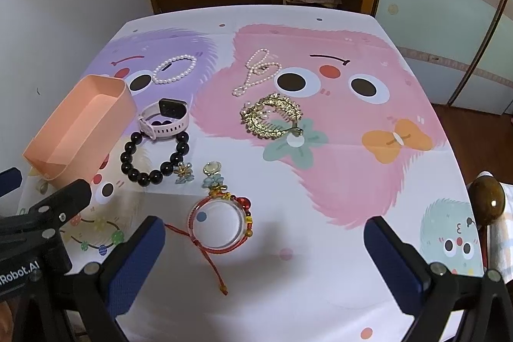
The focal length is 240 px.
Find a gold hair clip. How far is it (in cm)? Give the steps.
Position in the image: (254, 115)
Edge pixels: (241, 120), (301, 112)
Apparent span = sqrt((301 - 241)**2 + (120 - 112)**2) = 61 px
Physical span ~ 7.6 cm
Distance from the camera = focal length * physical span / apparent span = 240 * 7.6 / 61 = 29.9 cm
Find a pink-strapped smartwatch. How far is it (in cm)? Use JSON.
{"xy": [173, 108], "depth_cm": 28.3}
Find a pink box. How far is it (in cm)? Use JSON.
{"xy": [68, 150], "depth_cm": 26.6}
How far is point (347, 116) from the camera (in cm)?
29.4
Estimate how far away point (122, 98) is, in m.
0.264
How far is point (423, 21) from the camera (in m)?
0.793
